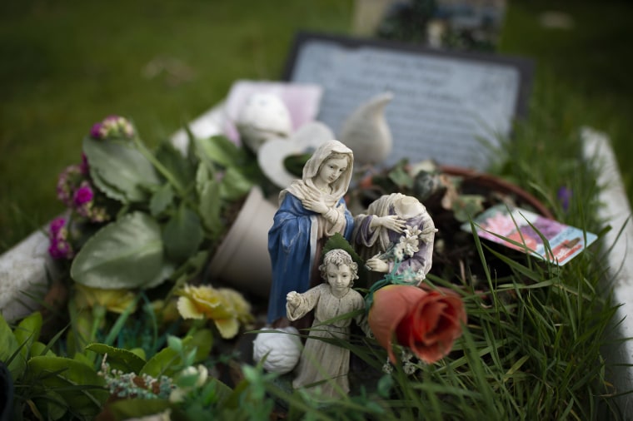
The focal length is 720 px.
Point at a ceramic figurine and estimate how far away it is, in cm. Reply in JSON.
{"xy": [307, 223], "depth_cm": 67.1}
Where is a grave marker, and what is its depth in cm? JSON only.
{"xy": [421, 94], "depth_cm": 119.6}
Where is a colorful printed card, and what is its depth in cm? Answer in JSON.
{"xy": [528, 233], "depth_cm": 78.6}
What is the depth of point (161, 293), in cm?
84.8
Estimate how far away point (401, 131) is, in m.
1.18
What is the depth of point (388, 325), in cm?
60.2
